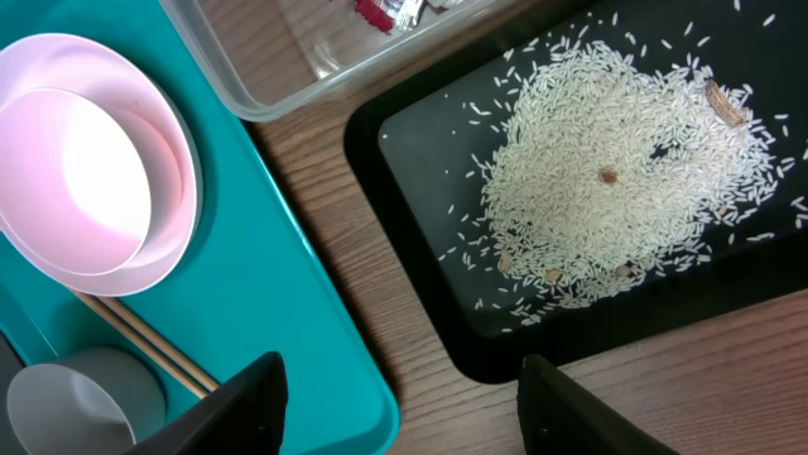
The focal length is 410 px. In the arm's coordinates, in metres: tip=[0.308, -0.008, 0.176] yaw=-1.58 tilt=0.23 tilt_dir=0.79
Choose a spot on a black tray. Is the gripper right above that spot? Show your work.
Black tray: at (402, 144)
Spot straight below the gripper: (448, 204)
Offset right in the image ≈ -0.031 m
Offset up in the image ≈ 0.039 m
Image right, in the arm's axes = (cos(yaw), sin(yaw)) = (cos(-1.58), sin(-1.58)) = (-0.009, -1.000)
Image up, in the arm's axes = (-sin(yaw), cos(yaw)) = (1.000, -0.009)
Move = offset right * image right + offset up * image up = -0.031 * (-0.009, -1.000) + 0.039 * (1.000, -0.009) = (0.039, 0.031) m
Target = tip + move = (0.308, -0.008) + (0.039, 0.031) = (0.347, 0.023) m
Length of the move = sqrt(0.039^2 + 0.031^2) = 0.050 m
Lined up (within 0.02 m)? 0.050 >= 0.02, so no
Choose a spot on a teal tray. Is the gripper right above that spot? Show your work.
Teal tray: at (245, 302)
Spot straight below the gripper: (448, 204)
Offset right in the image ≈ -0.154 m
Offset up in the image ≈ -0.086 m
Image right, in the arm's axes = (cos(yaw), sin(yaw)) = (cos(-1.58), sin(-1.58)) = (-0.009, -1.000)
Image up, in the arm's axes = (-sin(yaw), cos(yaw)) = (1.000, -0.009)
Move = offset right * image right + offset up * image up = -0.154 * (-0.009, -1.000) + (-0.086) * (1.000, -0.009) = (-0.085, 0.155) m
Target = tip + move = (0.308, -0.008) + (-0.085, 0.155) = (0.223, 0.147) m
Length of the move = sqrt((-0.085)^2 + 0.155^2) = 0.177 m
Lined up (within 0.02 m)? 0.177 >= 0.02, so no
